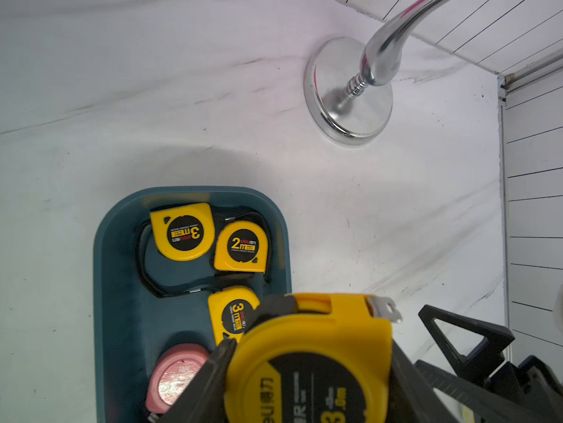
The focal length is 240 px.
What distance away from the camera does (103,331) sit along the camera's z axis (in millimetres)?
201

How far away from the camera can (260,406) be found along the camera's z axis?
0.073m

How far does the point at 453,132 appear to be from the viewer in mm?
436

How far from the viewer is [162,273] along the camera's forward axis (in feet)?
0.884

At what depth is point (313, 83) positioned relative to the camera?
0.322m

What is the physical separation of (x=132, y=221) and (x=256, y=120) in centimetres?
18.0

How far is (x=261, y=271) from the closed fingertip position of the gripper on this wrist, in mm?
185

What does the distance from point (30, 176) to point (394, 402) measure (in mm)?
331

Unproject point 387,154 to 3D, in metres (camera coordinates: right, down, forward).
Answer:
(0.177, -0.089, 0.380)

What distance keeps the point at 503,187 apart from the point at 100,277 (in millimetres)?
704

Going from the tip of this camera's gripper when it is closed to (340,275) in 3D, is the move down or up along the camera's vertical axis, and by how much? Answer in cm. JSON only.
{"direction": "down", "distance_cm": 3.6}

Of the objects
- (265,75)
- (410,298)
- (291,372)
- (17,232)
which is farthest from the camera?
(410,298)

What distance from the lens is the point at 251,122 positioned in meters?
0.311

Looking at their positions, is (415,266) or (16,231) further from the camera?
(415,266)

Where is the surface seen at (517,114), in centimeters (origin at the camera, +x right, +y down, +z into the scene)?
(55.1, -21.2, 51.2)

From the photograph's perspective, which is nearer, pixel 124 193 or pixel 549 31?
pixel 124 193

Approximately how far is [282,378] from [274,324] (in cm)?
1.5

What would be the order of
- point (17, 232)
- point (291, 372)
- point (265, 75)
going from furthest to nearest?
point (265, 75)
point (17, 232)
point (291, 372)

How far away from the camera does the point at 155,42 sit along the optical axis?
0.281 meters

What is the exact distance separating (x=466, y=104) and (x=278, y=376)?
0.591 metres

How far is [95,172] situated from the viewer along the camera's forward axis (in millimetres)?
257

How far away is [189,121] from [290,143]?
128mm

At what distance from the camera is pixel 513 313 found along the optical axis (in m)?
0.491

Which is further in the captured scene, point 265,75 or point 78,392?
point 265,75

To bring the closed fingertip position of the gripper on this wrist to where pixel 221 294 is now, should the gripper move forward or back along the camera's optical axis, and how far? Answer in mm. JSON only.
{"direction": "forward", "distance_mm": 168}

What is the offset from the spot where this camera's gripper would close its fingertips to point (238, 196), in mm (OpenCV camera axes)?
(-51, -65, 160)

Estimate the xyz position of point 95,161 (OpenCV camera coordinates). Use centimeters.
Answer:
(-18.9, -4.7, 25.7)
